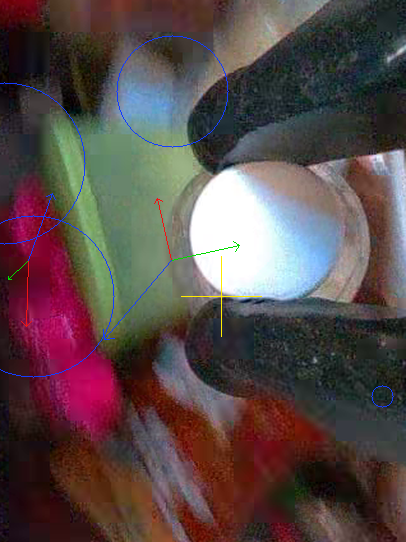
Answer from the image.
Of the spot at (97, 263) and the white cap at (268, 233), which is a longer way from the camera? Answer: spot at (97, 263)
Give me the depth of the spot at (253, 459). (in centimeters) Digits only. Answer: 22.5
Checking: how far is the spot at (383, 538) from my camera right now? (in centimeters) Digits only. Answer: 20.2
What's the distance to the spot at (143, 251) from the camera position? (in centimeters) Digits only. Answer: 22.0
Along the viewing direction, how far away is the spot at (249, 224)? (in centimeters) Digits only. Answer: 9.1
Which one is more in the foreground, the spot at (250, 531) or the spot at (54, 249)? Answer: spot at (250, 531)
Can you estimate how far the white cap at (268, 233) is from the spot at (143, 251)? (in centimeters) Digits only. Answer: 13.5
